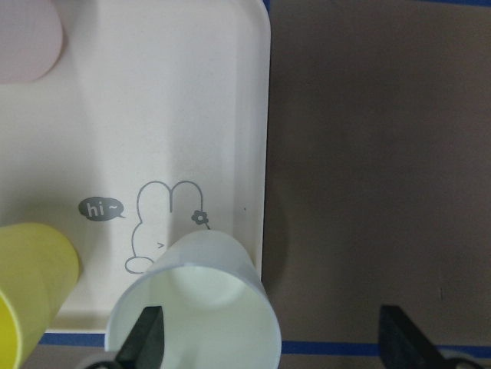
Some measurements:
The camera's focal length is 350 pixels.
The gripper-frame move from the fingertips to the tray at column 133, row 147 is 8 cm to the left, 7 cm up and 6 cm forward.
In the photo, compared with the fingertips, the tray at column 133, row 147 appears higher.
